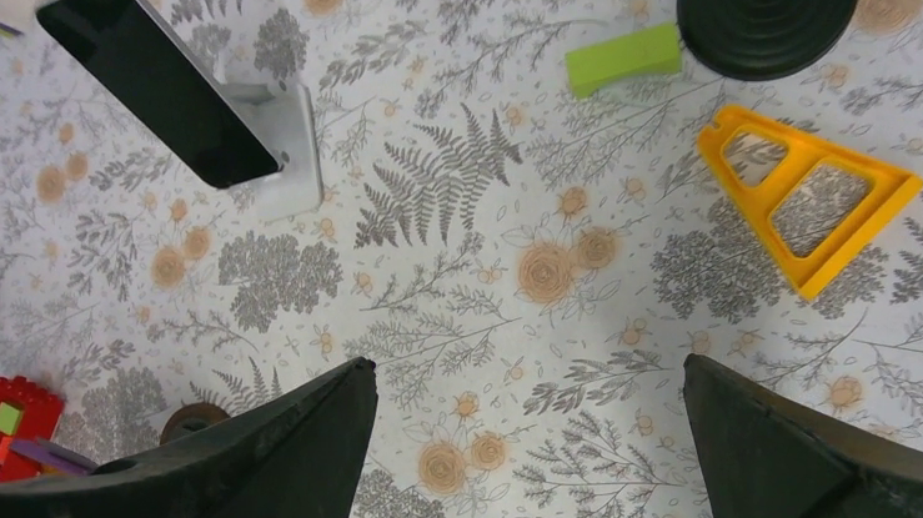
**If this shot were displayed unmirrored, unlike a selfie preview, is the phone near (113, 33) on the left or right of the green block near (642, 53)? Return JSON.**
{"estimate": "left"}

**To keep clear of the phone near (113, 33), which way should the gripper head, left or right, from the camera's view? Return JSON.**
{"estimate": "right"}

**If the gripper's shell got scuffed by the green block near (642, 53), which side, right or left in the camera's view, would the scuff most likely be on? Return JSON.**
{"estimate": "right"}

